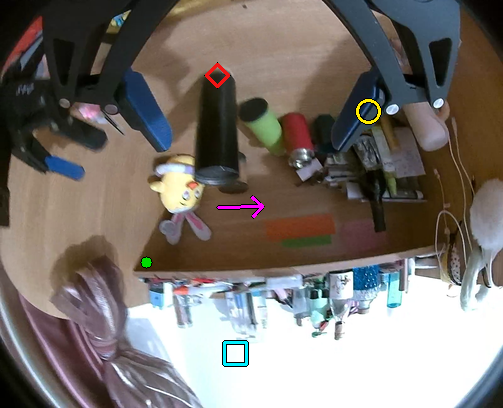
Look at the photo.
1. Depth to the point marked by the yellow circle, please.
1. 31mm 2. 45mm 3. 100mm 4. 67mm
4.
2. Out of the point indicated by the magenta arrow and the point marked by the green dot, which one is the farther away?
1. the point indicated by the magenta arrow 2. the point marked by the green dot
1.
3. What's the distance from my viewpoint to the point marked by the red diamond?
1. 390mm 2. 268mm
2.
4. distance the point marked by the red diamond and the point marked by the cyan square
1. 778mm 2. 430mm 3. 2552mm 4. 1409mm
1.
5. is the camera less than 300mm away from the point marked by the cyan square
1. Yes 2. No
2.
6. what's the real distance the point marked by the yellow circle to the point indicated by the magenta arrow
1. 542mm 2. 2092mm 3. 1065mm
1.
